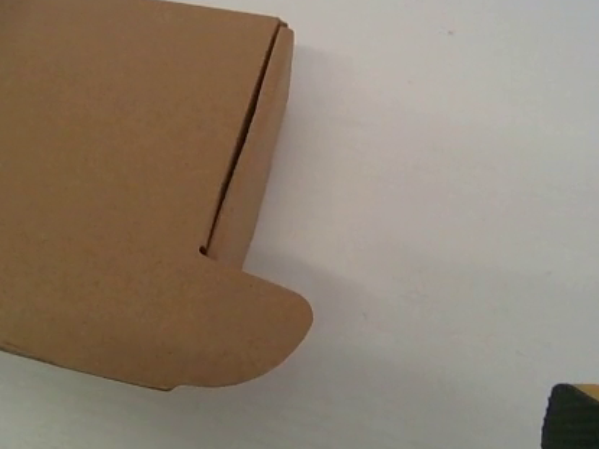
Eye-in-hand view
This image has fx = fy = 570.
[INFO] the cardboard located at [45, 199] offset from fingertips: Left: 6.4 centimetres / up: 0.5 centimetres / forward: 7.4 centimetres.
